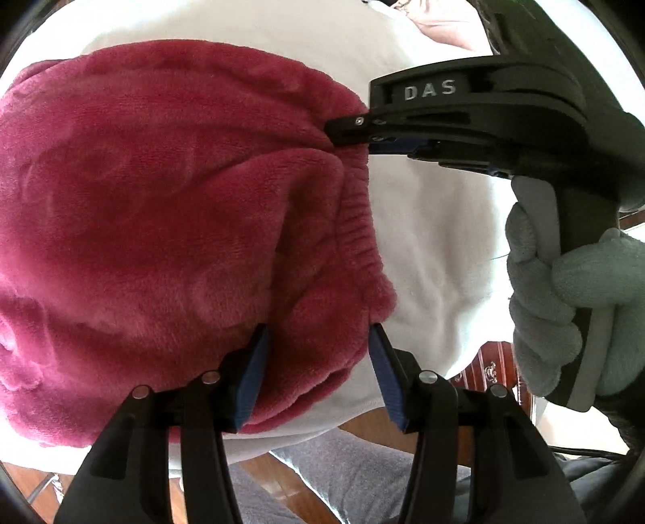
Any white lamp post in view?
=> nope
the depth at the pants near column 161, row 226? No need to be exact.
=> 11 centimetres, roughly.
